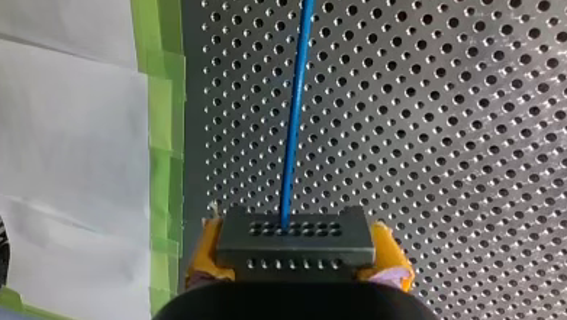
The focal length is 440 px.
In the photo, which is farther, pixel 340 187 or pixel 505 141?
pixel 340 187

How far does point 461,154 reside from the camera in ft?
1.289

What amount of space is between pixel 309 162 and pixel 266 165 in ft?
0.155

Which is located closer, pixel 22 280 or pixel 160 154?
pixel 160 154

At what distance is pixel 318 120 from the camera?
42.0 cm

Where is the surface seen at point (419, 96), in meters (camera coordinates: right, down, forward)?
(0.118, -0.055, 0.380)

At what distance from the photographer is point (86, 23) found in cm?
43.6

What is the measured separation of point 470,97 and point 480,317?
0.832 feet

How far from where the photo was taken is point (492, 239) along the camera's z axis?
1.391ft

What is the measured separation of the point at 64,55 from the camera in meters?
0.462

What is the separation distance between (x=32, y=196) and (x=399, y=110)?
50.2 cm

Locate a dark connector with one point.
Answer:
[295, 238]

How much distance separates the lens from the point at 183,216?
518mm

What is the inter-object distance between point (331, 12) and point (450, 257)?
0.888ft

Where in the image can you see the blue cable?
(293, 118)

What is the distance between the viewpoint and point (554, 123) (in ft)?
1.183

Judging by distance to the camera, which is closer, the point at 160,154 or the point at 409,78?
the point at 409,78

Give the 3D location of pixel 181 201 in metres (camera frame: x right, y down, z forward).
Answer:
(-0.118, 0.049, 0.508)

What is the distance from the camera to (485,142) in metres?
0.383
